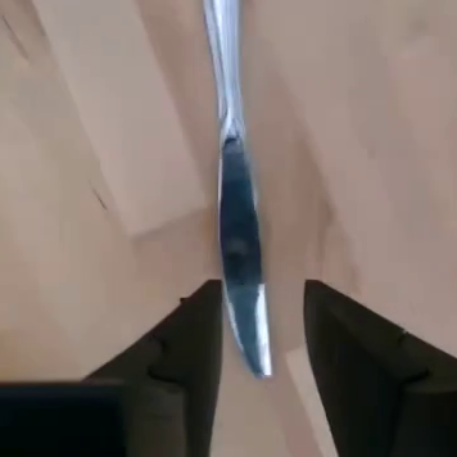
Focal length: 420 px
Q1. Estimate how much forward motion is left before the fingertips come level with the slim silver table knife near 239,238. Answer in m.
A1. 0.060 meters.

